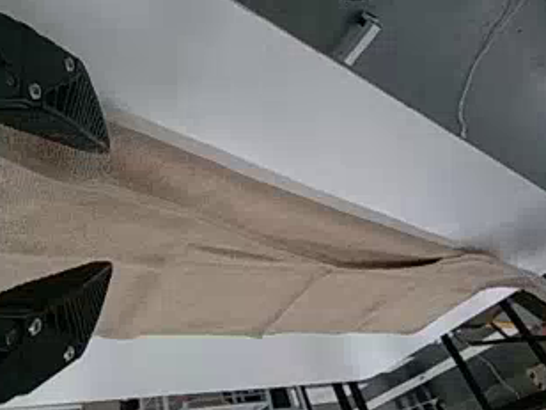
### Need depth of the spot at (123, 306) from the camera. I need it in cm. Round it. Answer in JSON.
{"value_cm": 40}

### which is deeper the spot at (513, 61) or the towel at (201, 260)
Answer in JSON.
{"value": "spot at (513, 61)"}

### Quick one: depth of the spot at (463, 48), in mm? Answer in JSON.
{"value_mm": 1319}

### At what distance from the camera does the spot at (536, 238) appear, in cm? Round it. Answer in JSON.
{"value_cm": 62}

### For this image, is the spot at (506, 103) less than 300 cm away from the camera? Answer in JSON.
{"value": true}

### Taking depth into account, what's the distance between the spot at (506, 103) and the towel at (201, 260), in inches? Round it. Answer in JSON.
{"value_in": 64}

